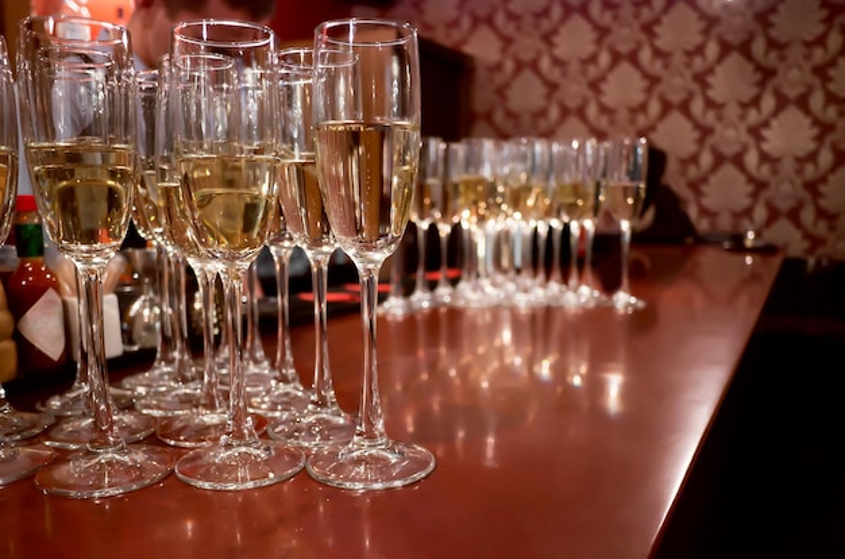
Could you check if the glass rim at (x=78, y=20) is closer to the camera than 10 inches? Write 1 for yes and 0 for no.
0
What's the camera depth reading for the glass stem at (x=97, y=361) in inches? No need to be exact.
23 inches
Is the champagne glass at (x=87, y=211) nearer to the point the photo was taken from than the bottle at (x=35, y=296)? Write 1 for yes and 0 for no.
1
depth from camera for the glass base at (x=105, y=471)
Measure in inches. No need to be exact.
23 inches
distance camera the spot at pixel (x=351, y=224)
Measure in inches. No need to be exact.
23 inches
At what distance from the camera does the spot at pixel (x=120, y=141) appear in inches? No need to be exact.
23 inches
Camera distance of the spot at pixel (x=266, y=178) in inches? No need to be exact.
23 inches
